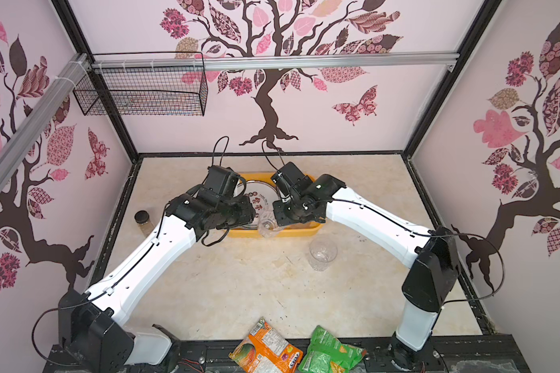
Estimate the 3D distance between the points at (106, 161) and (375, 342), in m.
1.048
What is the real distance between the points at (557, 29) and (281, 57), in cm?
67.6
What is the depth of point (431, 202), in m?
1.134
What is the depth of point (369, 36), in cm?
90.1
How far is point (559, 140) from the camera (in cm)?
64.8
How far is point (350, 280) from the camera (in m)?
0.895
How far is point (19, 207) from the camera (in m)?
0.685
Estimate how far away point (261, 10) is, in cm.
84.0
